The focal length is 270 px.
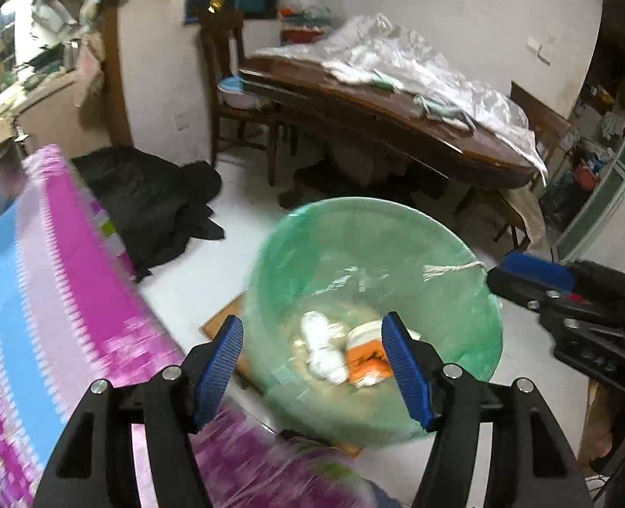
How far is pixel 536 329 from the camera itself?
1044 millimetres

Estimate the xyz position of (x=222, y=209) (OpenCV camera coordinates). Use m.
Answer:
(-0.461, -0.228, 1.294)

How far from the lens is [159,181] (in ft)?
3.545

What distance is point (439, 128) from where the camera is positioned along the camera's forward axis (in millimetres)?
477

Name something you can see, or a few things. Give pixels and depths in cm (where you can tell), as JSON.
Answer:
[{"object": "white cloth wad", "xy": [322, 350]}, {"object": "green-lined trash bin", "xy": [463, 272], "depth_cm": 26.8}, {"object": "striped tablecloth", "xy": [41, 307]}, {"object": "dark wooden table", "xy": [398, 129], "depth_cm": 47.8}, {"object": "orange-and-white wrapper", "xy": [365, 353]}]

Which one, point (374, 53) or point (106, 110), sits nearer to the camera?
point (374, 53)

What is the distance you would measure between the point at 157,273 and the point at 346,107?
0.981m

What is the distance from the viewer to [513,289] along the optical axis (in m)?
0.127

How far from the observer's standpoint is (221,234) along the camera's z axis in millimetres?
1182

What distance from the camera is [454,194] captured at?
1624mm

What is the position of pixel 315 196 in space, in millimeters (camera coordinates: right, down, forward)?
(14, -297, 1362)

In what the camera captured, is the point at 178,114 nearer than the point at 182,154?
Yes

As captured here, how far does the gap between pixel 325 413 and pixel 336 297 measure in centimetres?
21.9

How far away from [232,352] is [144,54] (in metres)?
1.397

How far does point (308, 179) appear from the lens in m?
1.201

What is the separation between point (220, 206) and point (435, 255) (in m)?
1.208

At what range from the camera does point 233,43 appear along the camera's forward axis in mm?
1120

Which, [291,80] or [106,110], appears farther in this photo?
[106,110]
